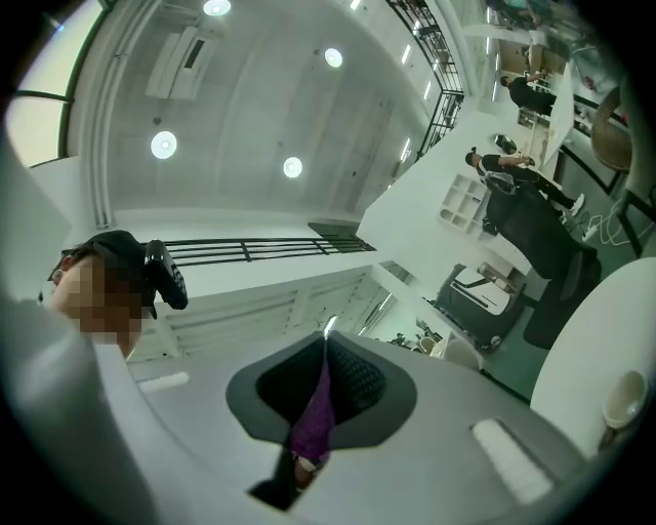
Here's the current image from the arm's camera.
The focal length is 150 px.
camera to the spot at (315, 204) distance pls 525.3 cm.
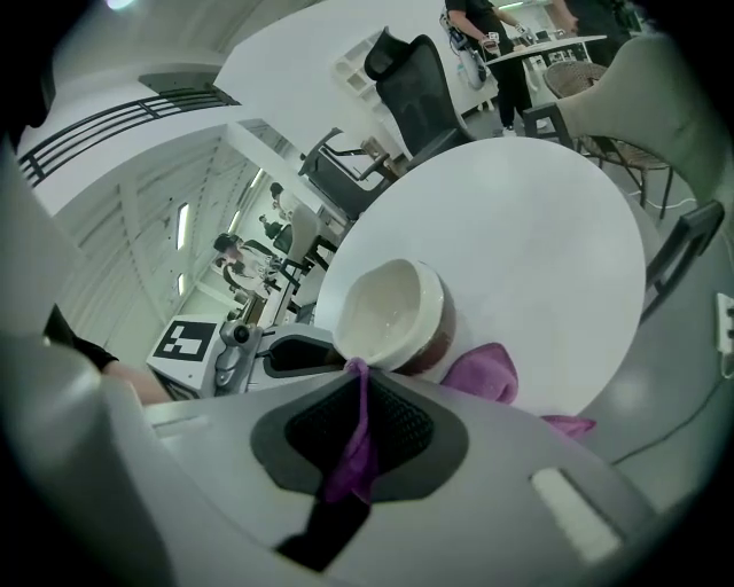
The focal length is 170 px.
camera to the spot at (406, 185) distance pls 35.1 cm.
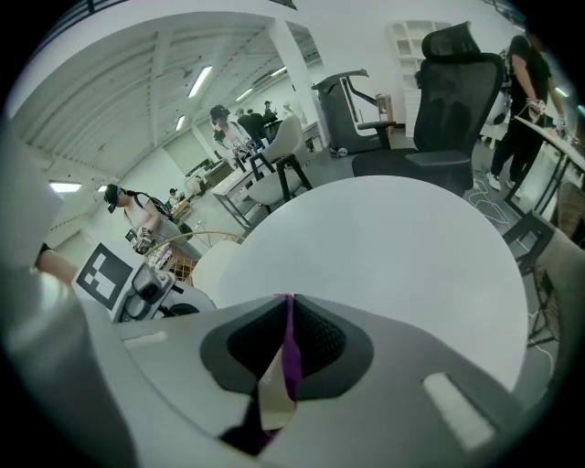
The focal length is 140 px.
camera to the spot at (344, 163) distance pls 164.4 cm.
